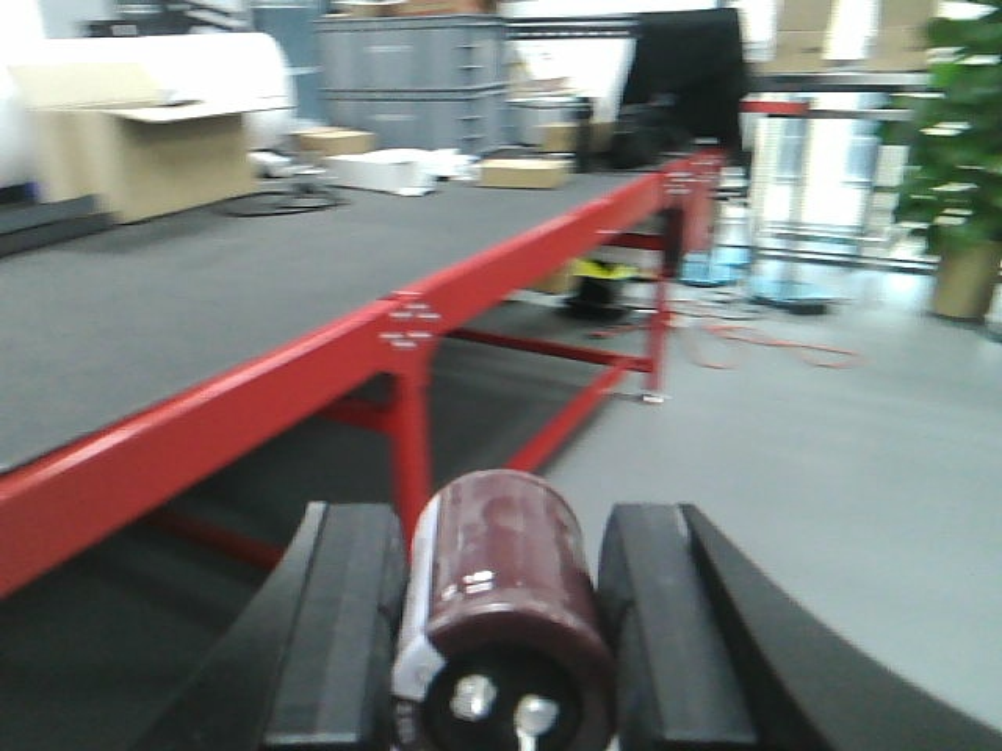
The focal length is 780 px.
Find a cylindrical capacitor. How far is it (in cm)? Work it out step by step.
Pixel: (511, 585)
Opposite edges: (404, 610), (597, 610)
Apparent span = 597 - 404 = 193 px
Actual span ~ 2.5 cm
Depth = focal length * actual span / apparent span = 780 * 2.5 / 193 = 10.1 cm
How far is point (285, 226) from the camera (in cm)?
166.0
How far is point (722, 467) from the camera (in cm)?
200.1
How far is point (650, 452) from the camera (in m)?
2.079
